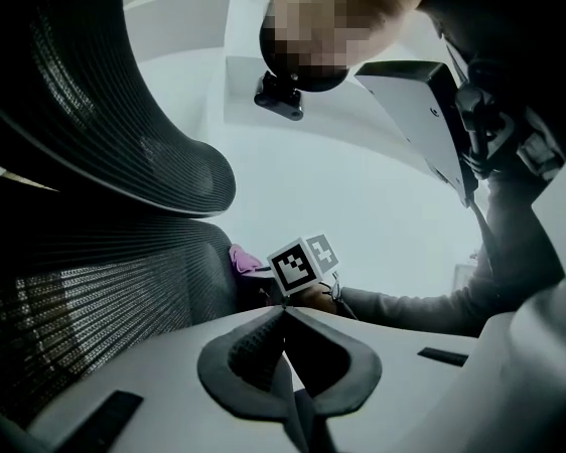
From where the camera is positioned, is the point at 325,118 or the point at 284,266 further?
the point at 325,118

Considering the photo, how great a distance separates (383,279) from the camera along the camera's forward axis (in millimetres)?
559

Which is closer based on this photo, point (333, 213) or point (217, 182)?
point (217, 182)

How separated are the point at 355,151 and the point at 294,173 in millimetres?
285

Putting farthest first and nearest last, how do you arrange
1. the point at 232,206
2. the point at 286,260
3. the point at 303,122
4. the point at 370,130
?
the point at 370,130
the point at 303,122
the point at 232,206
the point at 286,260

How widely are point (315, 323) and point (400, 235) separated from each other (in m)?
0.72

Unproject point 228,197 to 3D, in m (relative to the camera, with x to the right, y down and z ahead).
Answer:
(-0.099, -0.053, 0.263)

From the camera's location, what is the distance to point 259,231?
452mm

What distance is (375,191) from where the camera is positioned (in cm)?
55.6

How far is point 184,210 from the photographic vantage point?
0.14 meters

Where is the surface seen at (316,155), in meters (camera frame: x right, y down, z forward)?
(0.119, -0.251, 0.502)

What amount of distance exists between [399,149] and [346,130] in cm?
32.6

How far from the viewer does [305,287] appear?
0.20m

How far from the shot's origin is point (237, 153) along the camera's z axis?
44.3 cm

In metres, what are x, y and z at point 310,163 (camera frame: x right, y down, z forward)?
(0.095, -0.217, 0.496)

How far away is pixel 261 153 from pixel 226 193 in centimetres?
27.2

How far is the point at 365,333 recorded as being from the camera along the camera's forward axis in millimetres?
63

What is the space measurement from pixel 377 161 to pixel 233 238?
2.126 feet

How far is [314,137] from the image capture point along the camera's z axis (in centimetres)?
50.3

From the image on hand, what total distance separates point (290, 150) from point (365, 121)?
0.41 meters

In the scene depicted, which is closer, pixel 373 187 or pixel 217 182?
pixel 217 182

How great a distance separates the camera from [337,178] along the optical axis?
0.52 m

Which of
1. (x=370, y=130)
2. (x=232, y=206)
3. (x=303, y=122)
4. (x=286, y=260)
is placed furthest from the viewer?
(x=370, y=130)
